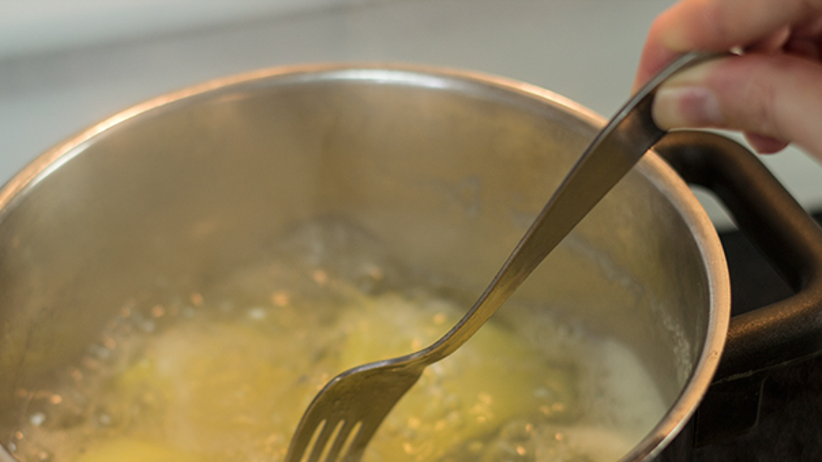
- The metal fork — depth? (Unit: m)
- 0.380 meters.
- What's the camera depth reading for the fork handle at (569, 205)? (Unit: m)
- 0.337 meters.
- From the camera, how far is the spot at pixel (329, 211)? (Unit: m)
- 0.475 meters.
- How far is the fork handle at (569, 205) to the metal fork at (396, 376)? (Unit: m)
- 0.074 meters.
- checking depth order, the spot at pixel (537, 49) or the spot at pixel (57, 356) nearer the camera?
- The spot at pixel (57, 356).
